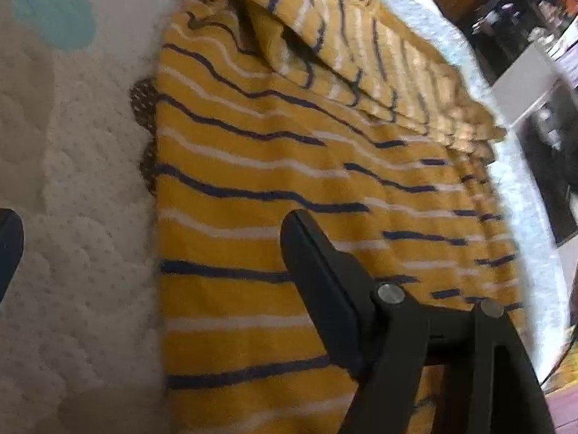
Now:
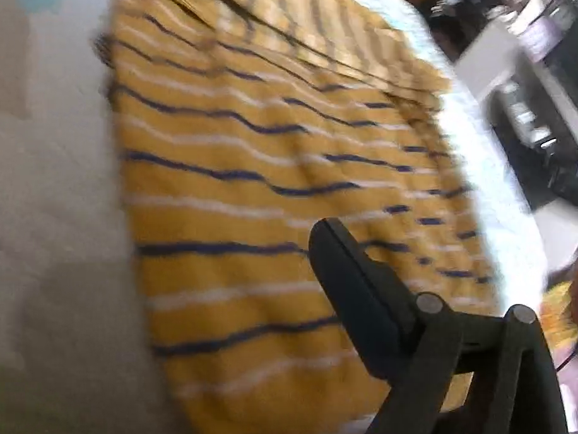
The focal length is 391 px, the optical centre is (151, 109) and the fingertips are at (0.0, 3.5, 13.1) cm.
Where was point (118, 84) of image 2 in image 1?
[159, 155]
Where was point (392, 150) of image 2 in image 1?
[449, 220]
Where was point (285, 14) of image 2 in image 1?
[350, 56]
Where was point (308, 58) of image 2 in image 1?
[369, 108]
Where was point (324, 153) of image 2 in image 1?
[381, 231]
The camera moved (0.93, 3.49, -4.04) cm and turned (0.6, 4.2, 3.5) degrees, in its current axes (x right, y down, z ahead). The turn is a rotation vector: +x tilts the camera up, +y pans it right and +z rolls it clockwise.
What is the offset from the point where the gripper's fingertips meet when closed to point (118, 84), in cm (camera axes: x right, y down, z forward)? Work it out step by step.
Same point in image 1: (159, 155)
Lens distortion: small
Corrected for the turn = (159, 155) rotated by (-0.6, -4.2, -3.5) degrees = (133, 160)
Disparity in y = 160 - 84 = 76 px
Pixels from centre = 160 - 109 = 51 px
Depth = (focal length · move down - pixels from centre · move ahead) / disparity = (391 · 3.49 - 51 · (-4.04)) / 76 = (1364.59 - (-206.04)) / 76 = 1570.63 / 76 = 20.7 cm
Right of the camera = (x - centre x) · depth / focal length = (118 - 151) · 20.7 / 391 = -1.7 cm
Down from the camera = (y - centre y) · depth / focal length = (84 - 109) · 20.7 / 391 = -1.3 cm
From the fingertips = (right, down, depth) - fingertips = (-1.7, -1.3, 20.7) - (0.0, 3.5, 13.1) = (-1.7, -4.8, 7.6) cm
Would the fingertips close on that exact spot? no
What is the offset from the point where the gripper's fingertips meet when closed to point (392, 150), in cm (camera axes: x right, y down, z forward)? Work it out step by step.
Same point in image 1: (449, 220)
Lens distortion: too large to triangulate
Depth by eye ≈ 25.9 cm
Right of the camera ≈ 18.6 cm
Down from the camera ≈ 3.2 cm
From the fingertips = (right, down, depth) - fingertips = (18.6, 3.2, 25.9) - (0.0, 3.5, 13.1) = (18.6, -0.3, 12.8) cm
Would the fingertips close on that exact spot? no
